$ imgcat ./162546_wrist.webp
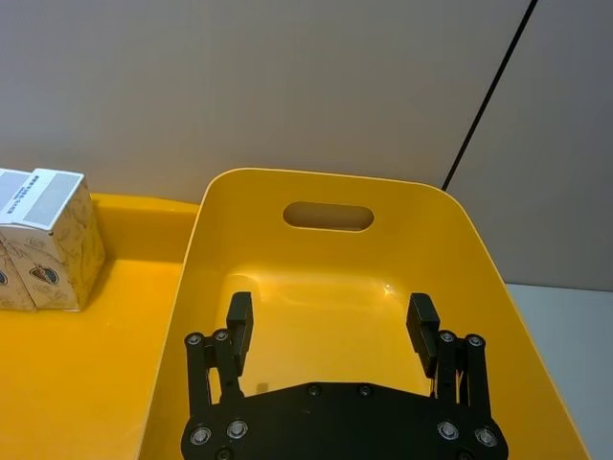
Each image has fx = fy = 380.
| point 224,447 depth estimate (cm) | 10.5 |
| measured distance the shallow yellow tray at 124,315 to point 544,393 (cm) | 30.9 |
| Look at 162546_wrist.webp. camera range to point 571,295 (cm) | 41.3 |
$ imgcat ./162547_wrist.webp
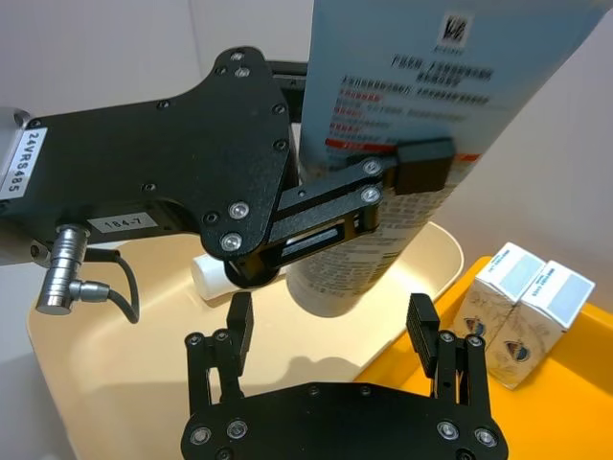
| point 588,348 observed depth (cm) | 32.4 |
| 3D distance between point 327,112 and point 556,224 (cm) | 29.5 |
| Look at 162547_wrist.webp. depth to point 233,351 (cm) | 12.7 |
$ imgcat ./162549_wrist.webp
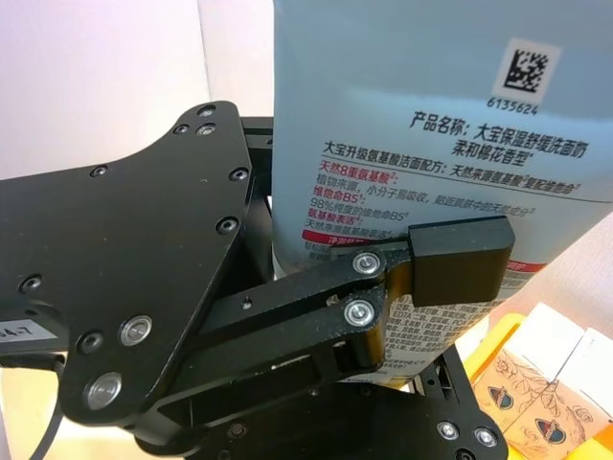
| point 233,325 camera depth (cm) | 6.9 |
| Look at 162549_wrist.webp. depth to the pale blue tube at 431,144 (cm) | 6.3 |
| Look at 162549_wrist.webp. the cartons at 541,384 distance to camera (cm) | 25.7 |
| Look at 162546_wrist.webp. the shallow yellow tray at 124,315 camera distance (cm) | 31.9 |
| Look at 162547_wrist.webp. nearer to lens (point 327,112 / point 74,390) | point 327,112 |
